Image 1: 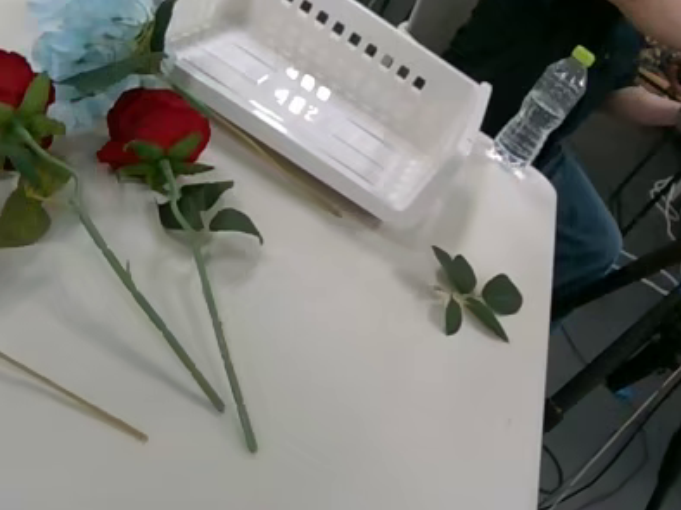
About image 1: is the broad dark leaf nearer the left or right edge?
right

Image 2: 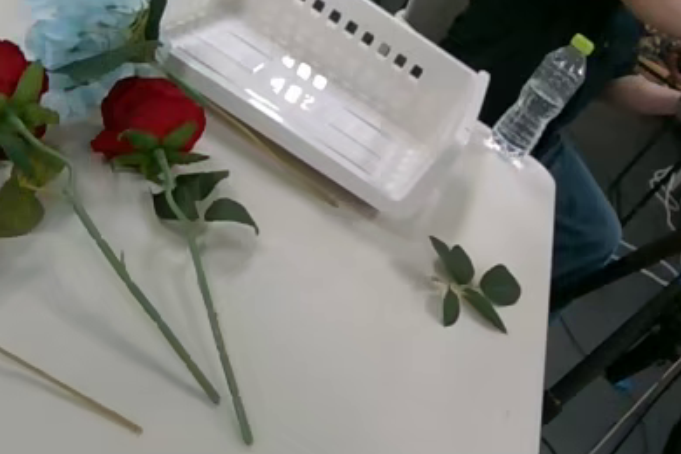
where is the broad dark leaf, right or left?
right

